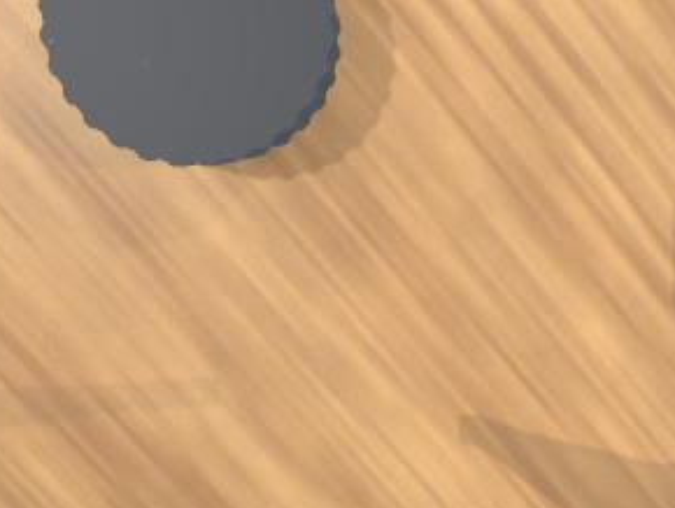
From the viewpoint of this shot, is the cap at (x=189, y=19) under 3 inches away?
no
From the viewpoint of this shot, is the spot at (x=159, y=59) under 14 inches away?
yes
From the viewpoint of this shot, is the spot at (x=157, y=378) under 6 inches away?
no
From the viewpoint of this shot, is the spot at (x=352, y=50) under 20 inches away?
yes
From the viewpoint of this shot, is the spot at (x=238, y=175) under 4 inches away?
no
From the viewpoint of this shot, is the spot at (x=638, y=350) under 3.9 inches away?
no
